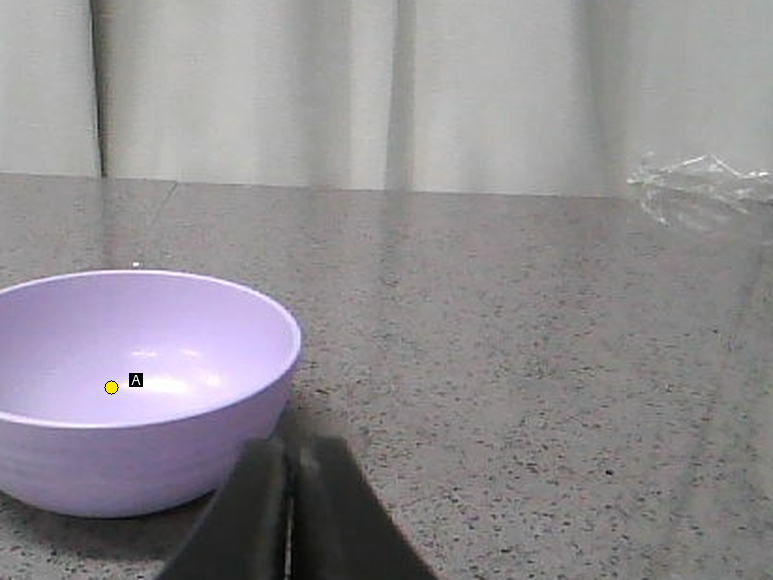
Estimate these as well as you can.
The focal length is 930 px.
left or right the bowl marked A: Left
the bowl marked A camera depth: 383 mm
